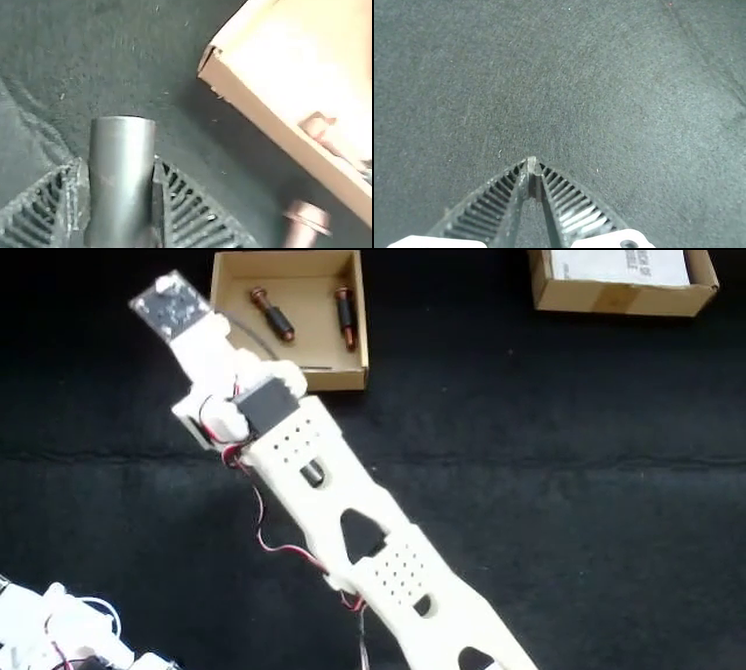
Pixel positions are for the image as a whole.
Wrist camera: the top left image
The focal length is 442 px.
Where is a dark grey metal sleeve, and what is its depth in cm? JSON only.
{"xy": [121, 189], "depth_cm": 12.5}
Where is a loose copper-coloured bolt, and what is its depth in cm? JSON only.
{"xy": [302, 243], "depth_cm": 21.1}
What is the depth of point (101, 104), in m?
0.235
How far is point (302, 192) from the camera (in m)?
0.224
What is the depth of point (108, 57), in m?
0.242
